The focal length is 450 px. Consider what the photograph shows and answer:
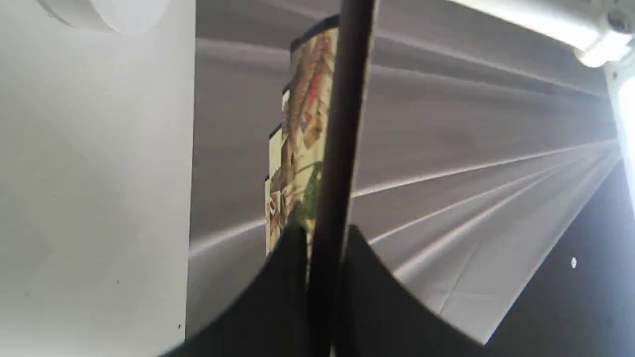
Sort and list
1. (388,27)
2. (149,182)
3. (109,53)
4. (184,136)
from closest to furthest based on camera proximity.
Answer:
(109,53)
(149,182)
(184,136)
(388,27)

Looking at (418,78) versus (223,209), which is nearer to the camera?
(418,78)

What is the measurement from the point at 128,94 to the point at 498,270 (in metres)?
1.579

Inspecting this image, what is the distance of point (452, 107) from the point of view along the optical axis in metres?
1.262

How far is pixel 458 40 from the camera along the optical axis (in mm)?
1162

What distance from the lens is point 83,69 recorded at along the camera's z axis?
11.43 inches

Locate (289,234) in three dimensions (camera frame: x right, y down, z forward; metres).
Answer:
(-0.006, 0.020, 0.111)

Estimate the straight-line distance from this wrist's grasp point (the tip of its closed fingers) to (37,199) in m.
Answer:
0.216

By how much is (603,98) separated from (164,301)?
1.289 m

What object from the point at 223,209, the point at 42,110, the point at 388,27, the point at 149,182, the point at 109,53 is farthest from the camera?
the point at 223,209

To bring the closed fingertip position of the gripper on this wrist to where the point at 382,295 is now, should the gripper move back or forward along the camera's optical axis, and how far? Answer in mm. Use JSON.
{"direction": "back", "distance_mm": 40}

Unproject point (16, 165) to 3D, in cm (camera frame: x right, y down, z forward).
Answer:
(-15.9, 0.7, 24.1)

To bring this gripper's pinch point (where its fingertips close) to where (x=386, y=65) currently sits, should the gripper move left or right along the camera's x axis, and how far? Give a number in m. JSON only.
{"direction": "right", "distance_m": 0.195}

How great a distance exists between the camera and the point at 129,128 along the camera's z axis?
0.368m

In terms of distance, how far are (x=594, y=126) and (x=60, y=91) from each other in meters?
1.444

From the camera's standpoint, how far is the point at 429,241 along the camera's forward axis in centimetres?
153.8

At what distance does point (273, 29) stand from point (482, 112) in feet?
2.069

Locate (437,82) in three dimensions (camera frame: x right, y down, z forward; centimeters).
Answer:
(34.1, -19.2, 121.8)

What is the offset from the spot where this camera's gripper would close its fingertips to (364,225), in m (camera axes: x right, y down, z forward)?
(0.173, 0.213, 1.364)

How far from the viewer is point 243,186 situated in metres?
1.417

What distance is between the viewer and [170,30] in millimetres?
418

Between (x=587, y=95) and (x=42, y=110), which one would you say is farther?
(x=587, y=95)

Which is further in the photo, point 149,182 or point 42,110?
point 149,182

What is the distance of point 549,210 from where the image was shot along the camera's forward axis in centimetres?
148.9

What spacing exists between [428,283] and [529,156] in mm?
595

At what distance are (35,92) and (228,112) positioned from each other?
3.434 feet

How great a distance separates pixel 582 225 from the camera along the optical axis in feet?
5.027
